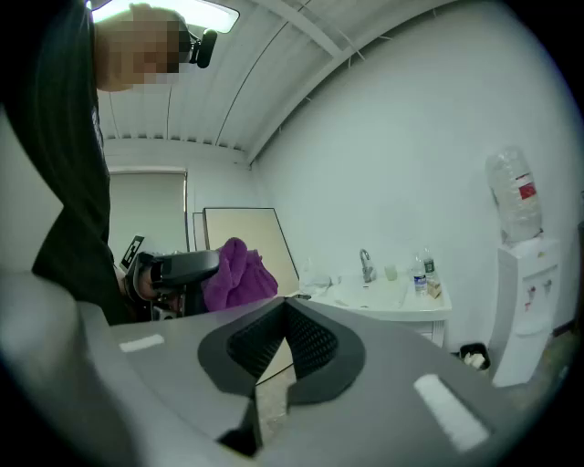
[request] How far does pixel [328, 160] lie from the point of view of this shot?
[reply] 117.9 centimetres
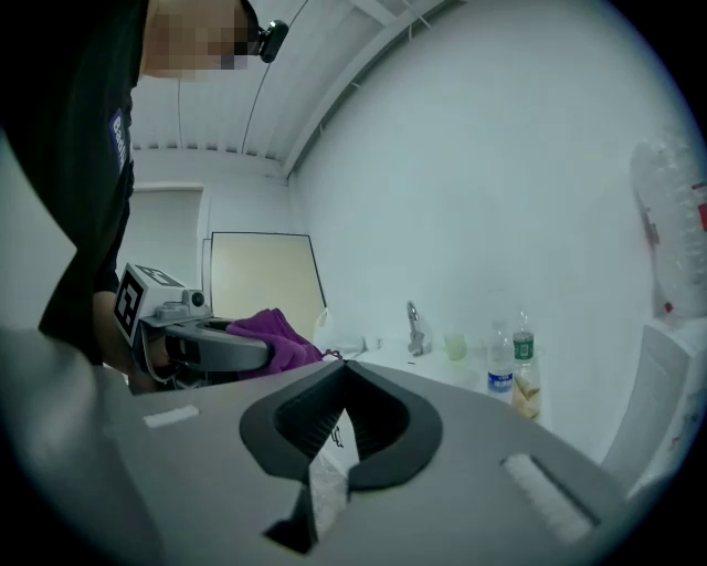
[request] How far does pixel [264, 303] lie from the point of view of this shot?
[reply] 120.3 centimetres
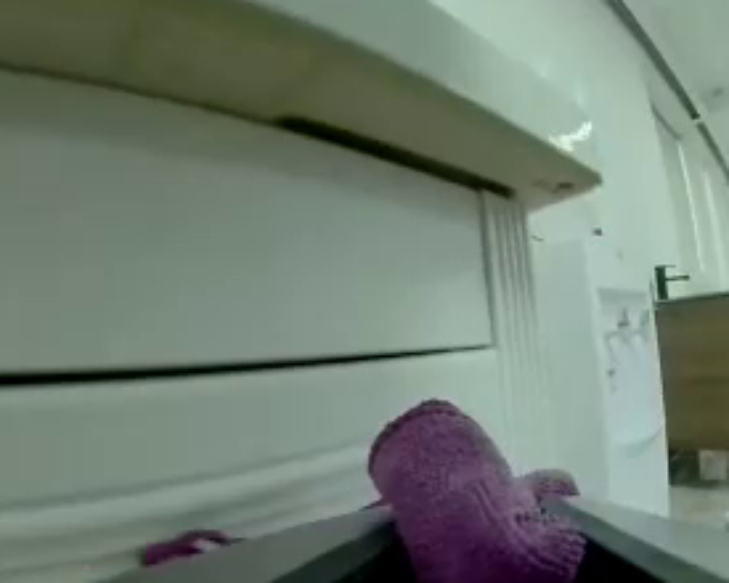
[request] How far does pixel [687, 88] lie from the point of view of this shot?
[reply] 245.3 centimetres
